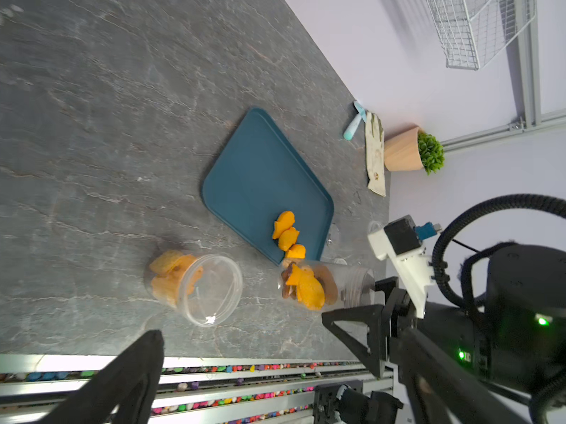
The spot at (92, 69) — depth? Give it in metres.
Around 0.270 metres
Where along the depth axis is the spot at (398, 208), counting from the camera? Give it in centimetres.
Around 89.4 centimetres
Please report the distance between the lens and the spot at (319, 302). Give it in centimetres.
Around 28.3 centimetres
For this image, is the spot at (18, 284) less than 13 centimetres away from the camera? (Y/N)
N
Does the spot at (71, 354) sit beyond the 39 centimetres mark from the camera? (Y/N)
N
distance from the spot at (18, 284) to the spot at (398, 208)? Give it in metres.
Around 0.960 metres
